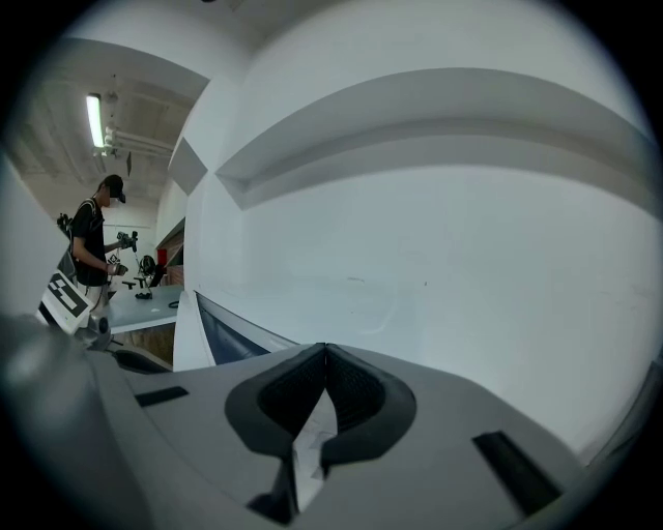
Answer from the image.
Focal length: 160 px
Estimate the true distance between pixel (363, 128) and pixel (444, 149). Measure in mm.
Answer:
242mm
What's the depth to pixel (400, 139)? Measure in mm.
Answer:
340mm
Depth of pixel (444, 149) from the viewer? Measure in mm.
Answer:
288mm
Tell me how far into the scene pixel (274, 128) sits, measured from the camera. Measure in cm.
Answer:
36.5cm
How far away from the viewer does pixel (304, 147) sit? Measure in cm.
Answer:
47.2cm
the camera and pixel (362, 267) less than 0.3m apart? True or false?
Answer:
False
